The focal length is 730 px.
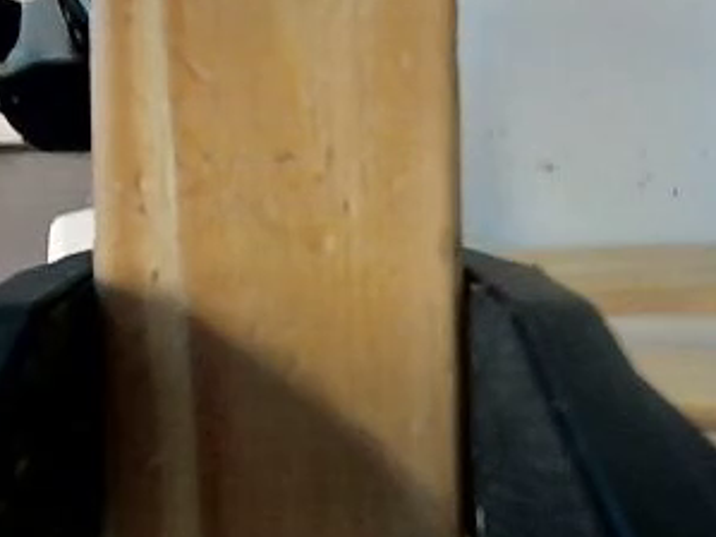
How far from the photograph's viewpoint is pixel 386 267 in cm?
8.0

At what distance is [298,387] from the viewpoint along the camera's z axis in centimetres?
8.0

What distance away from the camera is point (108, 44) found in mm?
78

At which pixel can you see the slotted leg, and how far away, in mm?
(276, 209), 79 mm

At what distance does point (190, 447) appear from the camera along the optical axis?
80 millimetres

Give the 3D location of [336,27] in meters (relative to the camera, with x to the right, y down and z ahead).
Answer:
(-0.002, -0.026, 0.078)

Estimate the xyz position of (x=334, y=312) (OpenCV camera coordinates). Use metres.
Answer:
(-0.003, 0.005, 0.080)

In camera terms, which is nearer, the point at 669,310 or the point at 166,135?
the point at 166,135

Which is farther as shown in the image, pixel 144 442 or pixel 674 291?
pixel 674 291

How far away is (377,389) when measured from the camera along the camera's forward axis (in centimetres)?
8.0

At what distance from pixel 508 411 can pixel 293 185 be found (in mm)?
32

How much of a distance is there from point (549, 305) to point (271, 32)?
0.135 feet

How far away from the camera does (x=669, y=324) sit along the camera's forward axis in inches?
14.58

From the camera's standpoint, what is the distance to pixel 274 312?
0.080 meters

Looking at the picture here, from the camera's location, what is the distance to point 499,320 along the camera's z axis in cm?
7.5

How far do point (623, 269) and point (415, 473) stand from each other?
0.334m

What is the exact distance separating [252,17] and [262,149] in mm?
14
